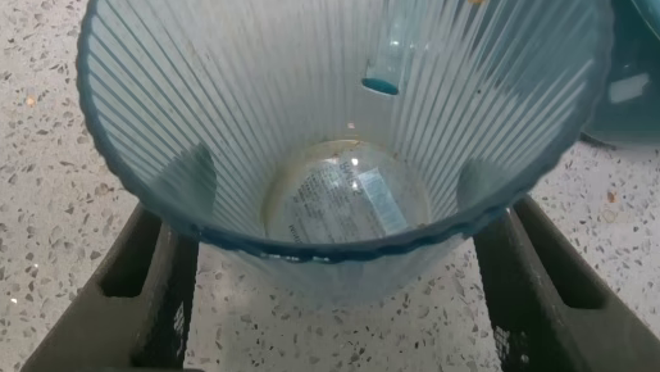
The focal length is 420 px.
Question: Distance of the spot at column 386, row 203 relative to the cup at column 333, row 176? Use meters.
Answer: 0.023 m

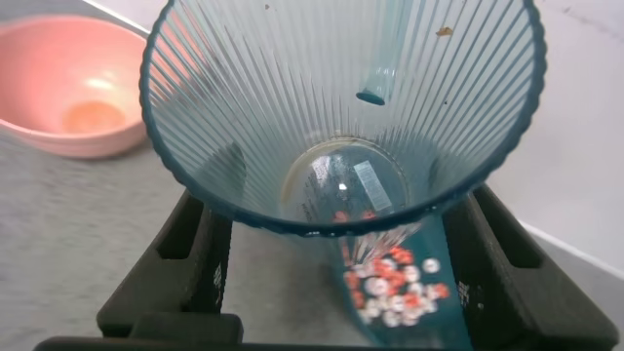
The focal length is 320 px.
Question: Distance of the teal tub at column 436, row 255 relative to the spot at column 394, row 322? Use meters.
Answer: 0.104 m

